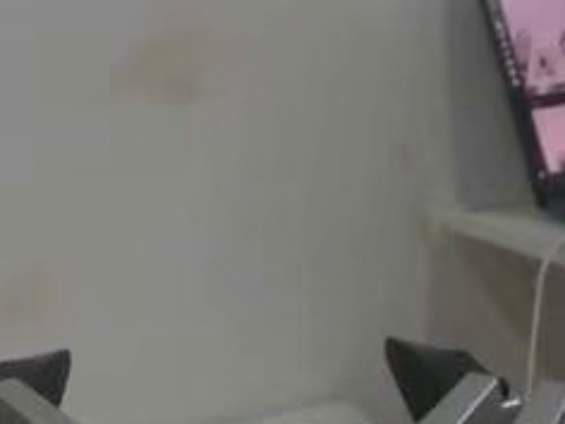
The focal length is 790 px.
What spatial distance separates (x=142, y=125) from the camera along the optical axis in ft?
2.200

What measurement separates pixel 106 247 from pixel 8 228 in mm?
85

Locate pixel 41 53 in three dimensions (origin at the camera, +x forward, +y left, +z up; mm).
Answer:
(637, 201, 132)

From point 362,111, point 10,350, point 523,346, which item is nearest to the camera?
point 10,350

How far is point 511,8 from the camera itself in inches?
28.07

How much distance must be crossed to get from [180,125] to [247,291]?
0.160 meters

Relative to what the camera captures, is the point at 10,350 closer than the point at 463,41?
Yes

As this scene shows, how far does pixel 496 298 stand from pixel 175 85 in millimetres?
374

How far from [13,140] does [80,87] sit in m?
0.072

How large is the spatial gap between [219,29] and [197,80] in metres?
0.048

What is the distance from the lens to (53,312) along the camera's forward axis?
665mm

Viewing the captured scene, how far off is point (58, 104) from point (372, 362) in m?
0.375

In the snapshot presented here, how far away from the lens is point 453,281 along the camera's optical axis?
77.9 cm

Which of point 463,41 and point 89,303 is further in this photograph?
point 463,41

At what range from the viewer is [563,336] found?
80.8cm

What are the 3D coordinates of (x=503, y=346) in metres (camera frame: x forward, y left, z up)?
(0.804, -0.213, -0.130)

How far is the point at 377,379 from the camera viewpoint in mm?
765

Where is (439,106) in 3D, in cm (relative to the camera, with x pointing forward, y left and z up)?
(75.5, -14.4, 9.9)

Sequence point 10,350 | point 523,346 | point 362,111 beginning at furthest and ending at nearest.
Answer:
point 523,346 > point 362,111 > point 10,350

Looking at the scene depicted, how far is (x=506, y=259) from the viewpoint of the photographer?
79.1cm

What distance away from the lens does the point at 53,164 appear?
25.64 inches

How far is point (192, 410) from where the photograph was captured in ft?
2.337

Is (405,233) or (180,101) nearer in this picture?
(180,101)
